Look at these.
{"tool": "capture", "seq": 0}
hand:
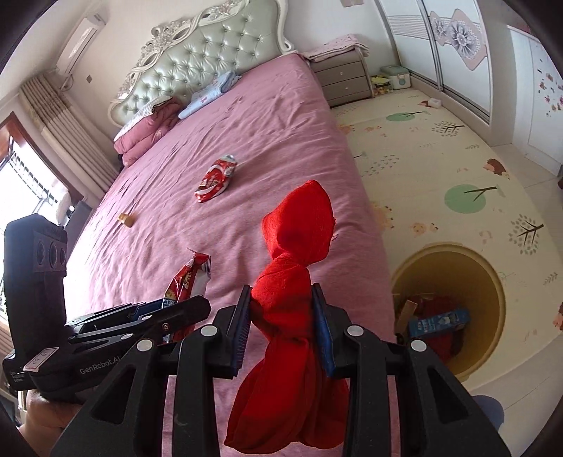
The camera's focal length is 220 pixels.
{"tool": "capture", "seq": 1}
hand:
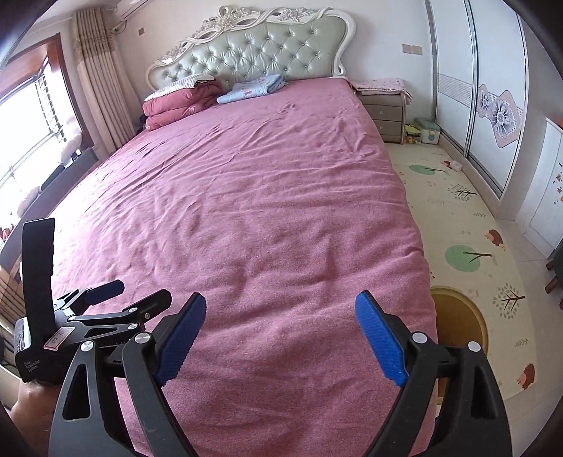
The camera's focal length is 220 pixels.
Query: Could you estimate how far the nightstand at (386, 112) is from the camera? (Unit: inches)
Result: 52.8 in
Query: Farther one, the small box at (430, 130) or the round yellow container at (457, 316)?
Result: the small box
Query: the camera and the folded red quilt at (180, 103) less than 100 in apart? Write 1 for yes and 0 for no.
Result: 1
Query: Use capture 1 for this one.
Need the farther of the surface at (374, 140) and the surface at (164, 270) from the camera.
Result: the surface at (374, 140)
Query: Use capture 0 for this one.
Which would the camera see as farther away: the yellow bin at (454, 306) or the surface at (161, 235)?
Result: the yellow bin at (454, 306)
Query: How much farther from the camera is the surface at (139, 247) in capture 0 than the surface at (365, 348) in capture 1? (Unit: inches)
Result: 8.6 in
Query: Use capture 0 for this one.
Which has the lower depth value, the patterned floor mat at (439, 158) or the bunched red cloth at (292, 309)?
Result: the bunched red cloth
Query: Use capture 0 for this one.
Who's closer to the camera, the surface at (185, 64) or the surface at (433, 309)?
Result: the surface at (433, 309)
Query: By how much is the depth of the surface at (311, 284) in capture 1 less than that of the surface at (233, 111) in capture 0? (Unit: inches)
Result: 18.2 in
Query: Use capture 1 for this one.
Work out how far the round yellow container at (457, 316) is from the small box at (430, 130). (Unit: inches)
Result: 68.3 in
